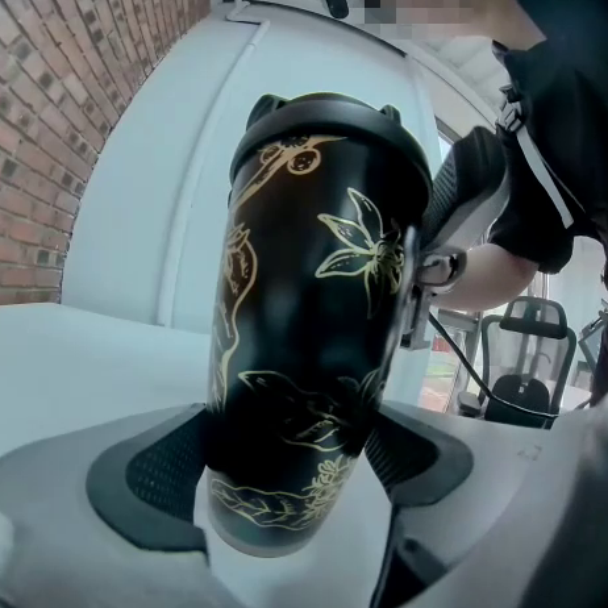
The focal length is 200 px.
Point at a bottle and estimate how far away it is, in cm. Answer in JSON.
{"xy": [307, 304], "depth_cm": 6.8}
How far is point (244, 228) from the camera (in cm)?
7.5
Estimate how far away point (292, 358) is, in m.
0.070
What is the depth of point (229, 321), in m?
0.078
